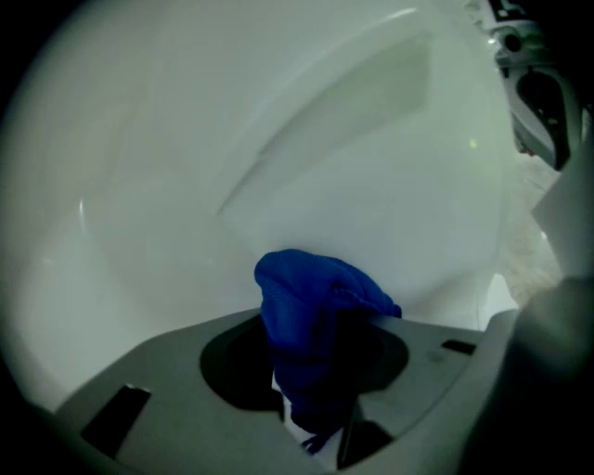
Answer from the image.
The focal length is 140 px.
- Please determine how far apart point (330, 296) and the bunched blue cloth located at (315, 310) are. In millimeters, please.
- About 13 millimeters
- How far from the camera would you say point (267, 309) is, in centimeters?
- About 7.6 centimeters
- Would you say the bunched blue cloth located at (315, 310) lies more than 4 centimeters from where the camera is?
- Yep
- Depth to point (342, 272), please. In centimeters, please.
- About 8.6 centimeters
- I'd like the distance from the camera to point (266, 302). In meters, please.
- About 0.078 meters
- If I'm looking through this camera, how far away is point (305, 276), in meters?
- About 0.082 meters
